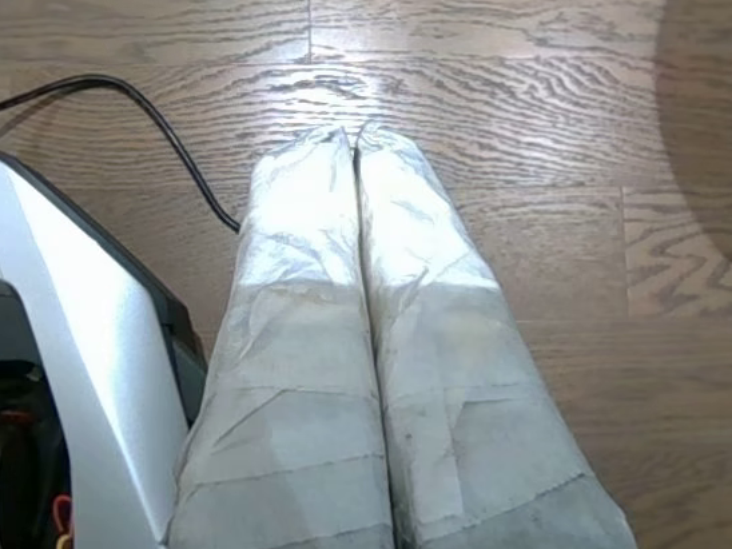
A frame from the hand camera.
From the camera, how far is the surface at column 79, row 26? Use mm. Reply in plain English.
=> The camera is 829 millimetres from the surface at column 79, row 26.
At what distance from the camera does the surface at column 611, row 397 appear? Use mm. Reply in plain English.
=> Close to 865 millimetres.
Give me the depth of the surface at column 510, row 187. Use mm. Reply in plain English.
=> Maybe 859 millimetres.
